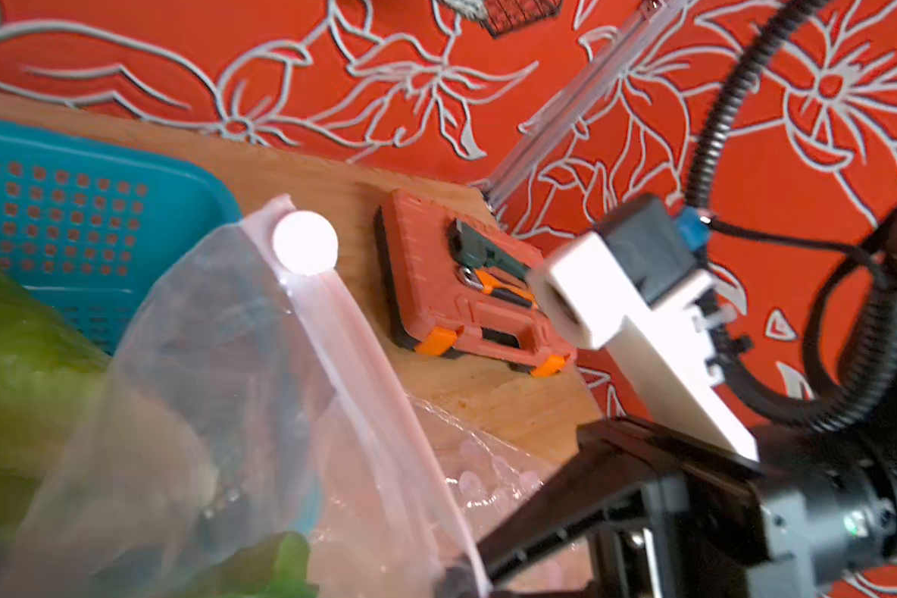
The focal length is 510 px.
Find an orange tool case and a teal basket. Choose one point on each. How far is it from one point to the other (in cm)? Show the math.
Orange tool case: at (464, 309), depth ≈ 57.0 cm
Teal basket: at (85, 214), depth ≈ 33.9 cm
Gap in the image plane ≈ 24.9 cm
Depth gap = 57.0 − 33.9 = 23.1 cm
Straight-line distance = √(gap in the image plane² + depth gap²) = √(24.9² + 23.1²) = 34.0 cm
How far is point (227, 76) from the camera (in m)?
0.512
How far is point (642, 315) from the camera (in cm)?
17.2
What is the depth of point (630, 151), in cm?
78.2
